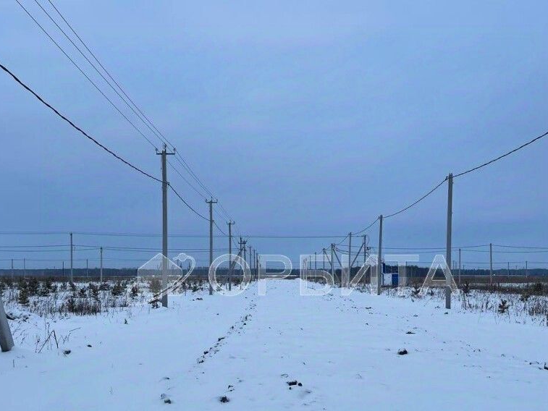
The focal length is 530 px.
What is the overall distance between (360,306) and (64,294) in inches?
593

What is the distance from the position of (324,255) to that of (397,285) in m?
34.0

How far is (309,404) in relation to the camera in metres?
5.53

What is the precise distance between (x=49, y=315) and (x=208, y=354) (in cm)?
864

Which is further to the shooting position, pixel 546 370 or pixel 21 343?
pixel 21 343

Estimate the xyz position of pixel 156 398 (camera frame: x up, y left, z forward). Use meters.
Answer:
(-2.13, 1.29, 5.89)

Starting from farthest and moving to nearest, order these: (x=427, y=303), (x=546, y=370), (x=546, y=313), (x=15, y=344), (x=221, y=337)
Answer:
(x=427, y=303)
(x=546, y=313)
(x=221, y=337)
(x=15, y=344)
(x=546, y=370)

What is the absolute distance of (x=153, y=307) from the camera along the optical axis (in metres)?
20.2

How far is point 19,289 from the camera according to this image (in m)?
24.1

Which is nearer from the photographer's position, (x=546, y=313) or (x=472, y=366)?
(x=472, y=366)

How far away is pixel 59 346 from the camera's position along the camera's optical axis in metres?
9.49

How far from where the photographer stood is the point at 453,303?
22.8 metres

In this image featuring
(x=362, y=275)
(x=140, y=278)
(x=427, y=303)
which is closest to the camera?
(x=427, y=303)

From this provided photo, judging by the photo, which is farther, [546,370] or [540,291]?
[540,291]

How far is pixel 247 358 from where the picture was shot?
8.39 m

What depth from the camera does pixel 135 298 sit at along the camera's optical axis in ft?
79.6

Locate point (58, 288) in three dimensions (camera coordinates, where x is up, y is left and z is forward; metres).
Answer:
(-5.14, 13.37, 33.30)

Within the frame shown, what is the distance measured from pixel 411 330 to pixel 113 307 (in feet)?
36.8

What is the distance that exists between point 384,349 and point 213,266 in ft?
103

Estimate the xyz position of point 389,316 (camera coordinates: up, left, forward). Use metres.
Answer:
(-3.48, -3.63, 16.45)

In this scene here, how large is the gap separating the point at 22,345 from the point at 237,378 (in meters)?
4.42

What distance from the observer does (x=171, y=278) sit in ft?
113

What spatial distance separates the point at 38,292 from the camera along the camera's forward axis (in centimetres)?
2422
